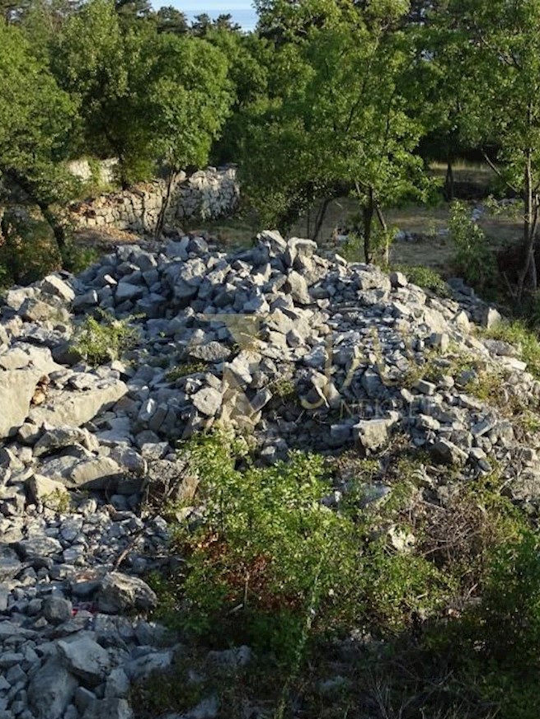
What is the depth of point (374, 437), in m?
6.871
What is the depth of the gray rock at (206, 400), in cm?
692.6
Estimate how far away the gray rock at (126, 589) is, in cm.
500.8
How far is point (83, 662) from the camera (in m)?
4.434
